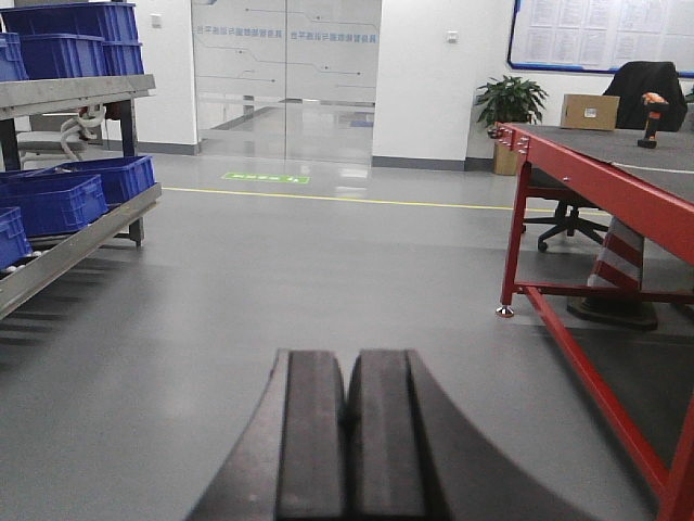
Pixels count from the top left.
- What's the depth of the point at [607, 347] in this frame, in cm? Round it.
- around 211 centimetres
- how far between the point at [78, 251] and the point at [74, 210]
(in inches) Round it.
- around 7 inches
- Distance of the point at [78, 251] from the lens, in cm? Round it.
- around 196 centimetres
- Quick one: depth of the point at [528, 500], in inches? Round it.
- around 3 inches
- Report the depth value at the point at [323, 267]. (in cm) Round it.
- around 275 centimetres
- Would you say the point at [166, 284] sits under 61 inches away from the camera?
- no
